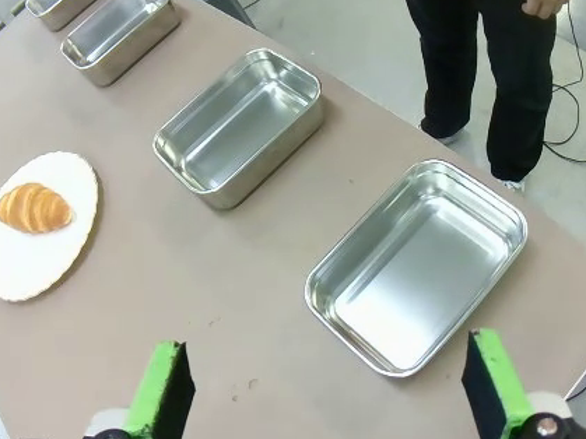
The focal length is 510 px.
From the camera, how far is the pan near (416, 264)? roughly 18.6 in
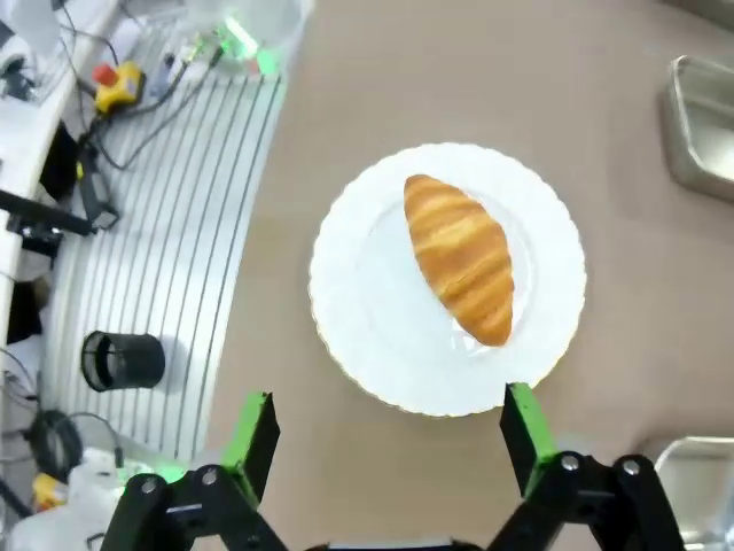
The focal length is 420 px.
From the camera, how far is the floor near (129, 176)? roughly 24.3 in
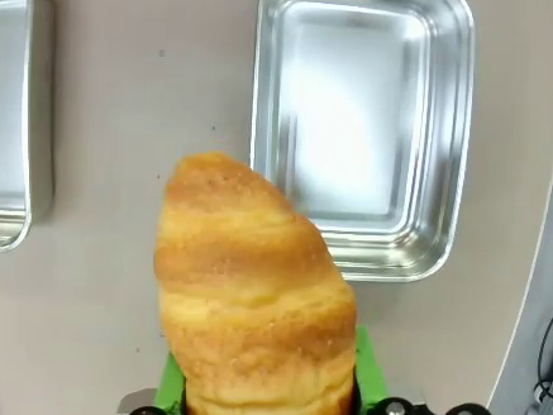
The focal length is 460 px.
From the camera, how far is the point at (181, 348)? roughly 4.4 in
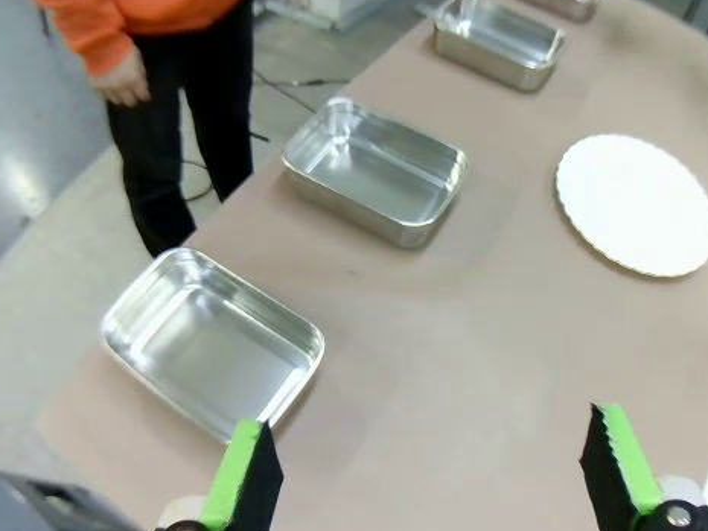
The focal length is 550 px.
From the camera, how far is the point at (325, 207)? roughly 23.5 in
